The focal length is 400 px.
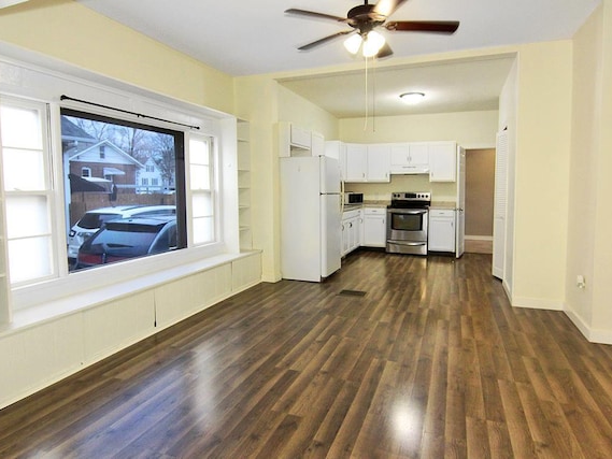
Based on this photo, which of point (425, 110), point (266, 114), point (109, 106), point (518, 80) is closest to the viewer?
point (109, 106)

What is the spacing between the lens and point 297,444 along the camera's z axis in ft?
6.78

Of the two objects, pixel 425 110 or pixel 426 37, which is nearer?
pixel 426 37

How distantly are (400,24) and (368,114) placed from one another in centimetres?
531

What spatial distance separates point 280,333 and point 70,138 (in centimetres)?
245

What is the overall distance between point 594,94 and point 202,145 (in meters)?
4.15

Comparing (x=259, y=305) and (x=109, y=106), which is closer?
(x=109, y=106)

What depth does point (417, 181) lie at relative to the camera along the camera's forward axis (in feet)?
27.0

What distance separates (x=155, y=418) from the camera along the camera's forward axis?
231 centimetres

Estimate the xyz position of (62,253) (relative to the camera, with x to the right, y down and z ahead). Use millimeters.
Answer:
(-1971, 192, 3251)

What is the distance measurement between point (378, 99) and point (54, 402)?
19.9 feet

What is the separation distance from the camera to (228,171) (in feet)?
17.3

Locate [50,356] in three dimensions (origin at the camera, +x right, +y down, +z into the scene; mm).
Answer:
(-1727, 857, 2706)

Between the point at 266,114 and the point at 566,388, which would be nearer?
the point at 566,388

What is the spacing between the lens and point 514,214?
4.43 meters

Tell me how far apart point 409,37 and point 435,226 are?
4.30 meters

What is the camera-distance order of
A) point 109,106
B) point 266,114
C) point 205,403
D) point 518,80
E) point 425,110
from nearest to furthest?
point 205,403 < point 109,106 < point 518,80 < point 266,114 < point 425,110

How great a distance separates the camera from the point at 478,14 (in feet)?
11.5

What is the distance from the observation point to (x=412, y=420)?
89.2 inches

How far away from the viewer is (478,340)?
344cm

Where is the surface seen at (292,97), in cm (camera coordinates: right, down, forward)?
(-21, -204, 614)

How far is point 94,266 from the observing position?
3587mm

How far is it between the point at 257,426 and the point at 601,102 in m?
3.61
